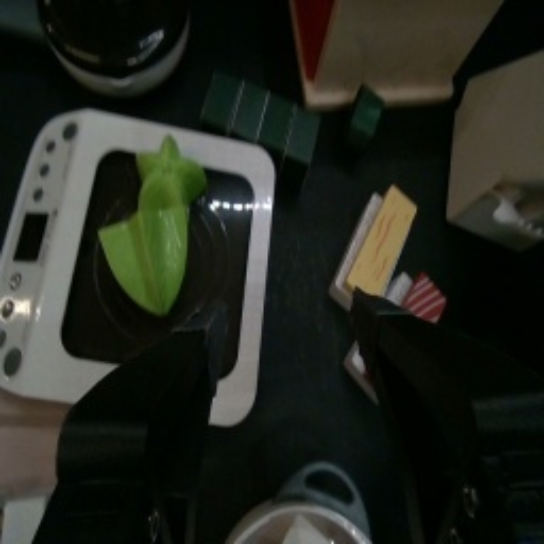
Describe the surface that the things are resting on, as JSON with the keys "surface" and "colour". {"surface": "tabletop", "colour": "black"}
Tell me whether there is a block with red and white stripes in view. Yes, there is.
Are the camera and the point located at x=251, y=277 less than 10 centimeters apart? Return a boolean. false
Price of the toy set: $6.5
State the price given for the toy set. $6.5
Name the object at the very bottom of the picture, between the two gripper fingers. It is a light-coloured cup or bowl with a grey handle, with something white inside.
